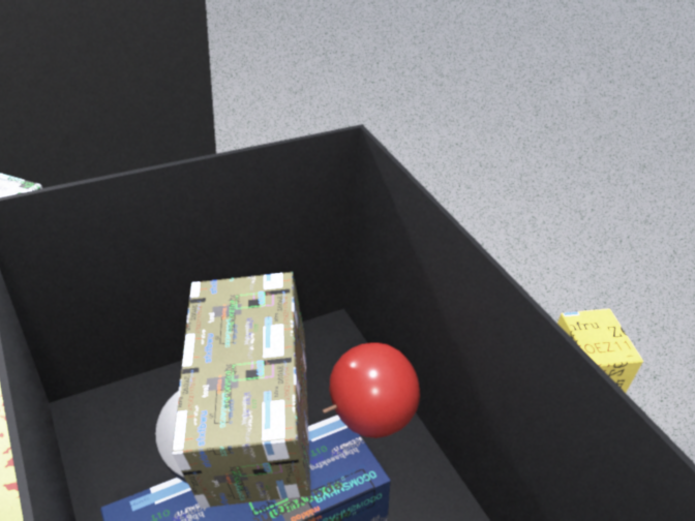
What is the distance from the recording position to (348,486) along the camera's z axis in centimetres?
46.3

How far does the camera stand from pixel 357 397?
0.47m

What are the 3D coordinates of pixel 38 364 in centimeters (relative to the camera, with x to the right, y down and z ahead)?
(-25.7, 8.6, 56.2)

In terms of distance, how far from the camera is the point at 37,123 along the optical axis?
2.728 ft

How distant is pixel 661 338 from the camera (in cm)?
187.6

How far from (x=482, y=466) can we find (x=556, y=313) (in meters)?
1.48

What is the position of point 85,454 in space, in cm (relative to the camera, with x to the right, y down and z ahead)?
(-21.7, 16.1, 56.0)

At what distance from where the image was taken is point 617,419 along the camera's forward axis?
37.4 cm

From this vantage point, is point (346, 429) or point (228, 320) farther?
point (346, 429)

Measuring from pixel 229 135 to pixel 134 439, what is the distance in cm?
205.7

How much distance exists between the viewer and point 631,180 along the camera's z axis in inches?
97.68

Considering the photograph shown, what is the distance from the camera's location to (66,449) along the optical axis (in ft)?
1.84

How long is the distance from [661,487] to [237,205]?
1.200 feet

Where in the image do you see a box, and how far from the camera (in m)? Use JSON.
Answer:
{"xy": [243, 393], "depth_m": 0.389}

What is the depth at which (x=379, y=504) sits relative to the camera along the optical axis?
477 mm

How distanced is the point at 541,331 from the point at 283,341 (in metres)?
0.16

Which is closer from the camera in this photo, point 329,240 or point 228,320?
point 228,320

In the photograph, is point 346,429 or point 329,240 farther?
point 329,240
